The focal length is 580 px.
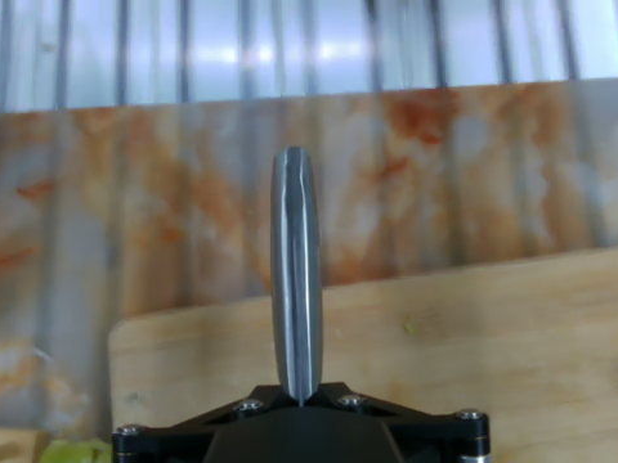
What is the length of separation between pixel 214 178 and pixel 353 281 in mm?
106

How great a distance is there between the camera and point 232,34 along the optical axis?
382mm

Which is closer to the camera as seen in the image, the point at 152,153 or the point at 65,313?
the point at 65,313

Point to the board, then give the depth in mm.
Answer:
(533, 347), 309 mm

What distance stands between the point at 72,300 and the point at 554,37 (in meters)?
0.337

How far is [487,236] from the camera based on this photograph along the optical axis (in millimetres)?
342

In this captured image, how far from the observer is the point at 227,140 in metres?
0.362

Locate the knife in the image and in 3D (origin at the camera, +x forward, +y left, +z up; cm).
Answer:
[295,283], at (15.5, 0.4, -1.4)

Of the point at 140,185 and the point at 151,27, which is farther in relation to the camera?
the point at 151,27

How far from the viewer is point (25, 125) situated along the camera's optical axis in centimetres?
36.9

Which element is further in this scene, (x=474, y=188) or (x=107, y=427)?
(x=474, y=188)

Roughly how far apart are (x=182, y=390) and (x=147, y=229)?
0.100m

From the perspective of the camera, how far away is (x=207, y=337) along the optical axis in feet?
1.033

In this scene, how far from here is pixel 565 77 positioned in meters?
0.365

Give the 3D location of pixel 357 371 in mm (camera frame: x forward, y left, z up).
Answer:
(309, -26, -74)

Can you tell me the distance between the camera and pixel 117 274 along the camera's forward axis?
343mm

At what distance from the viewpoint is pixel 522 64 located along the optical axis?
36.9 centimetres

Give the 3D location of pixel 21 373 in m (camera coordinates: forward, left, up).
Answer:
(0.330, 0.164, -0.081)

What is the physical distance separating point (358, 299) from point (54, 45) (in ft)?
0.851
